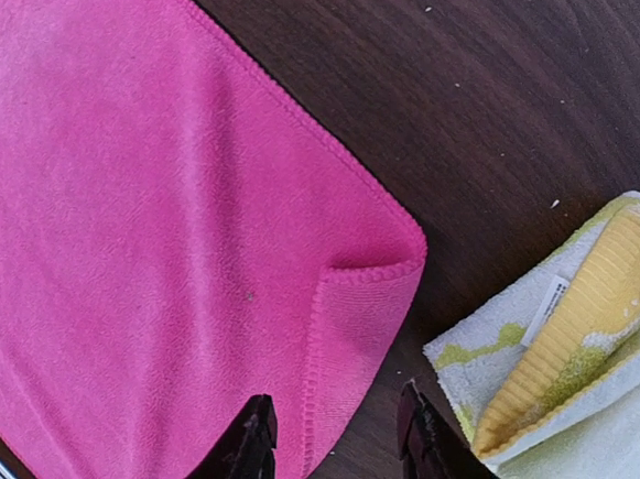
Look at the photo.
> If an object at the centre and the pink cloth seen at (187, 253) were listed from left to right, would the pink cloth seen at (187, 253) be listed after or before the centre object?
Before.
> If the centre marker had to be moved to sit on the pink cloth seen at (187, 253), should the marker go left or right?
Left.
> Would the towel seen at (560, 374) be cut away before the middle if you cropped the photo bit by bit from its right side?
Yes.
